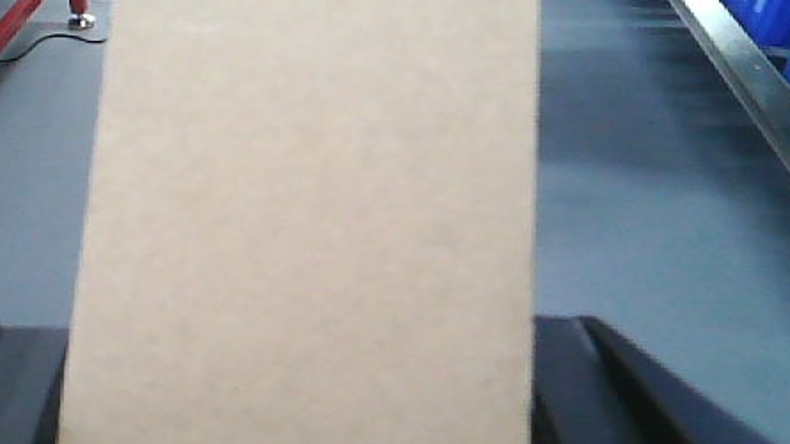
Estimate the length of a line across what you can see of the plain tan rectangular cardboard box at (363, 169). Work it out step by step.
Actual size ≈ 4.4 cm
Opposite edges: (92, 164), (534, 173)
Apparent size = √((534 − 92)² + (173 − 164)²) = 442 px
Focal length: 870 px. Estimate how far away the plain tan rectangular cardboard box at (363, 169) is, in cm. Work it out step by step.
Depth = focal length × actual size ÷ apparent size = 870 × 4.4 ÷ 442 = 8.7 cm
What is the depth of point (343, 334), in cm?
8.3
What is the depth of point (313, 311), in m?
0.083
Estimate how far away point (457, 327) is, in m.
0.083
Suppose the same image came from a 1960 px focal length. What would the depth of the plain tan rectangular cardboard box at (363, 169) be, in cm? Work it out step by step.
Depth = focal length × actual size ÷ apparent size = 1960 × 4.4 ÷ 442 = 19.5 cm
